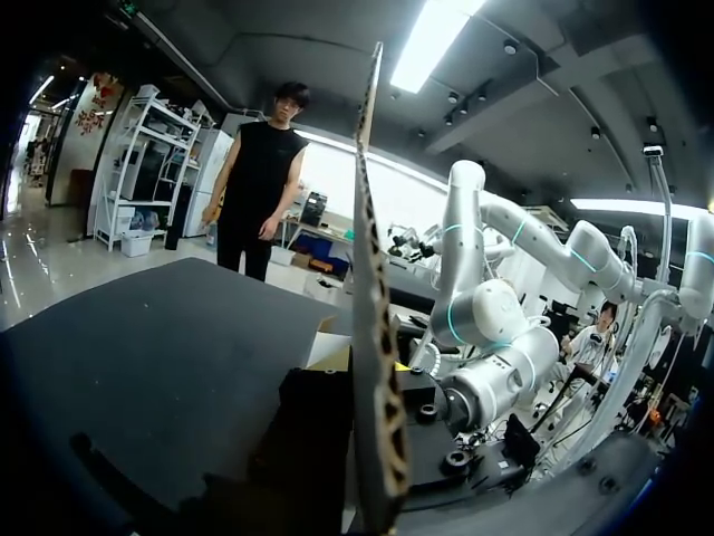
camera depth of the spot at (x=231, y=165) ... 1.013 meters
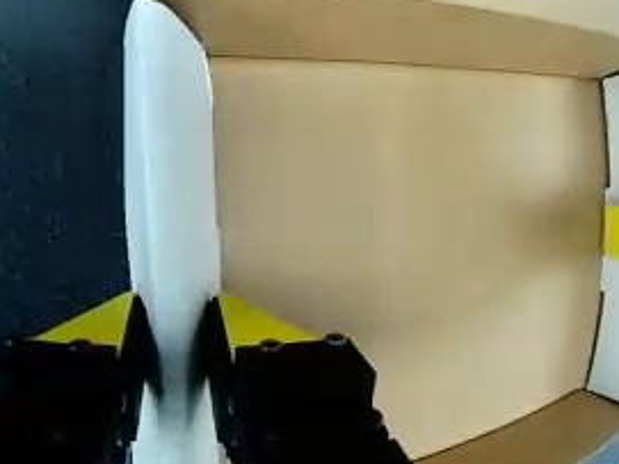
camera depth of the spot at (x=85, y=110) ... 0.105 meters
